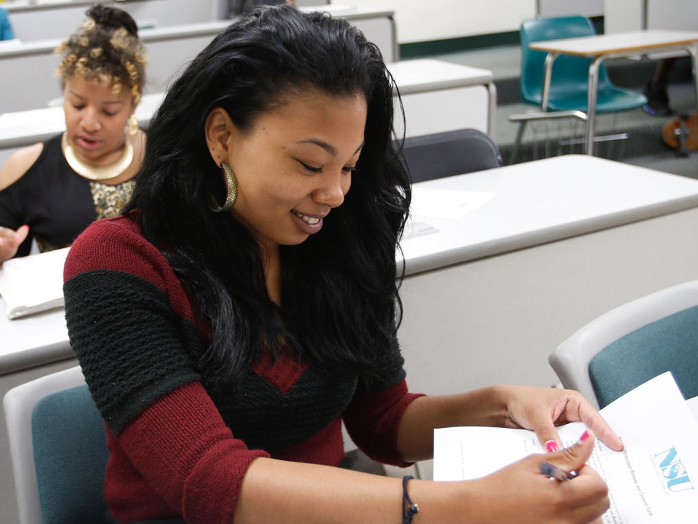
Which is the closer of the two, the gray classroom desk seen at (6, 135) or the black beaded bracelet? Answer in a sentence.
The black beaded bracelet is nearer.
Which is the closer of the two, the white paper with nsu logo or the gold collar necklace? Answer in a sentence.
The white paper with nsu logo is nearer.
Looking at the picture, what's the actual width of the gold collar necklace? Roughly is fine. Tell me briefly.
0.1 m wide.
